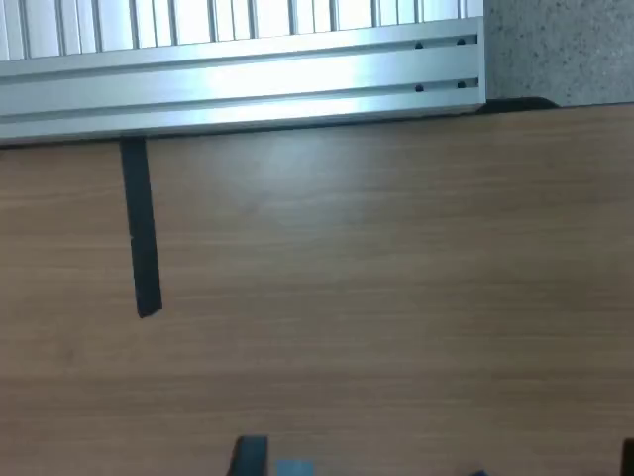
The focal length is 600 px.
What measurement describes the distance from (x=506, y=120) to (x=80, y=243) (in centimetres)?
38.2

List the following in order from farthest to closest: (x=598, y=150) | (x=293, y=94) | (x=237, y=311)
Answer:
(x=237, y=311)
(x=598, y=150)
(x=293, y=94)

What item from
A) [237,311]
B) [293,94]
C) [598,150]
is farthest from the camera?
[237,311]

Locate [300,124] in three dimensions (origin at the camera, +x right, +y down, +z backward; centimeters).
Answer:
(-1.2, -9.3, -48.8)

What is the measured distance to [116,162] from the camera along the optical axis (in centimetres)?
53.5

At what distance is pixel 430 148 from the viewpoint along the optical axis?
500 millimetres

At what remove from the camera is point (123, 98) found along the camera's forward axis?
0.47 meters

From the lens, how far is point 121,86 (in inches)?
18.59

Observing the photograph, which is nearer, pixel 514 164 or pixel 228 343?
pixel 514 164

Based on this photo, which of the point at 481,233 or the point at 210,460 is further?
the point at 210,460

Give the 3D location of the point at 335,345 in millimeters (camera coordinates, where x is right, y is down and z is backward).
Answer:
(17, 92, -528)

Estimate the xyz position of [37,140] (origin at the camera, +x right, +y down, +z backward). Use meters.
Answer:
(-0.232, -0.083, -0.508)

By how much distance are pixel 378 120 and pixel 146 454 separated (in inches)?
14.44

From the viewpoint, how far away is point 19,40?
1.577ft

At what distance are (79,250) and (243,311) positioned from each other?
0.519 ft

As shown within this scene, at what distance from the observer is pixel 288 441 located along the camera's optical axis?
54.3 centimetres

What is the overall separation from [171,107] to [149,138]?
0.07 m

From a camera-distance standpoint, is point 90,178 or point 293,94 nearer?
point 293,94

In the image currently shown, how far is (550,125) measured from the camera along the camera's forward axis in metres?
0.49

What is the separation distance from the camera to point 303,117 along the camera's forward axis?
458 mm

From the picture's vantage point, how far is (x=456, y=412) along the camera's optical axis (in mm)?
521

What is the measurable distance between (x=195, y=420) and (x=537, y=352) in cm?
30.5

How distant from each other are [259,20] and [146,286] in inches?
9.79
